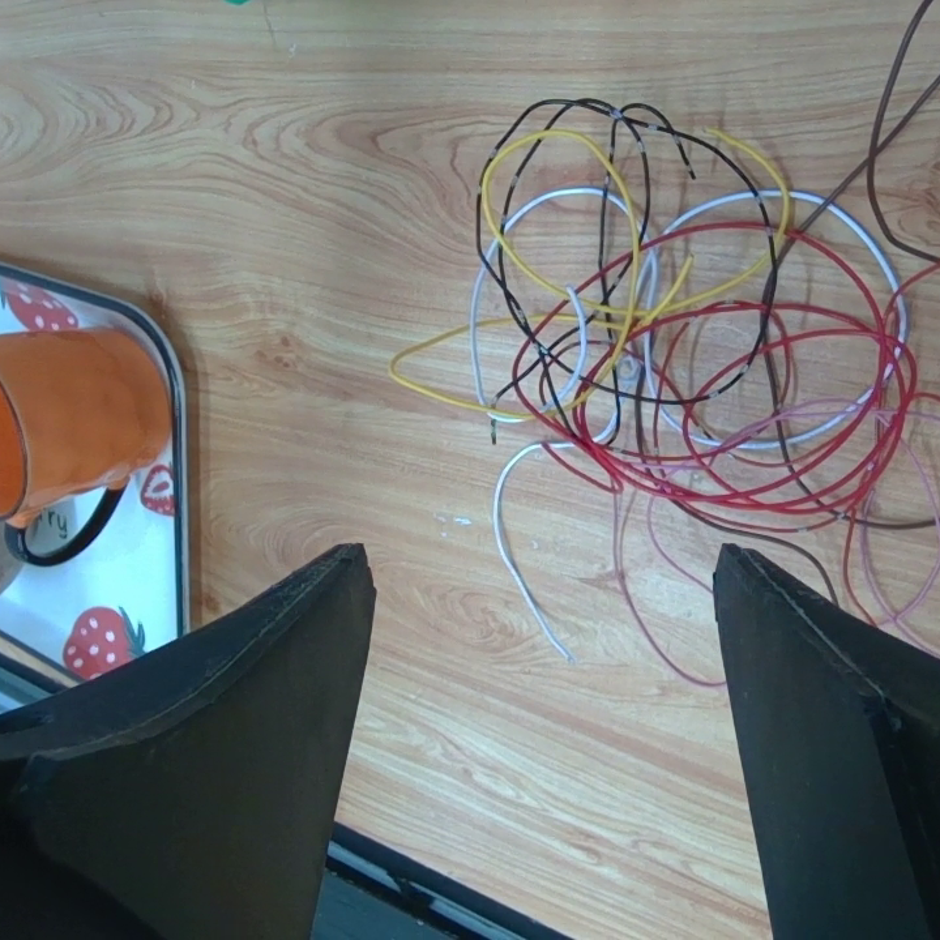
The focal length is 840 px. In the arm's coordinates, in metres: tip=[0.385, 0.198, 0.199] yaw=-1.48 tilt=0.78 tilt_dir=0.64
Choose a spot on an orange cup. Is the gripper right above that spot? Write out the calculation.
Orange cup: at (41, 402)
Spot straight below the gripper: (776, 406)
Error right in the image: about -0.322 m
Error up in the image: about -0.010 m
Image right, in the arm's axes = (cos(yaw), sin(yaw)) = (cos(-1.48), sin(-1.48)) = (0.091, -0.996)
Image up, in the arm's axes = (-sin(yaw), cos(yaw)) = (0.996, 0.091)
Move = error right * image right + error up * image up = -0.322 * (0.091, -0.996) + (-0.010) * (0.996, 0.091) = (-0.039, 0.320) m
Goal = tip + move = (0.385, 0.198) + (-0.039, 0.320) = (0.346, 0.518) m
Distance to move = sqrt((-0.039)^2 + 0.320^2) = 0.322 m
Lined up (within 0.02 m)? 0.322 >= 0.02, so no
